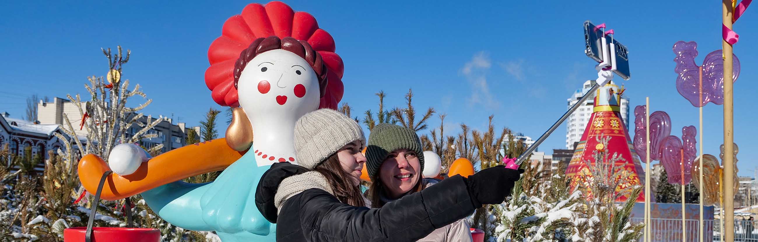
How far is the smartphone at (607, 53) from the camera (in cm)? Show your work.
Edges: (584, 22), (629, 78)
Real size across the view ≈ 39.6 cm
Apparent size = sqrt((629 - 584)^2 + (78 - 22)^2) = 72 px
Focal length ≈ 570 px
Distance = focal length * real size / apparent size = 570 * 39.6 / 72 = 313.5 cm
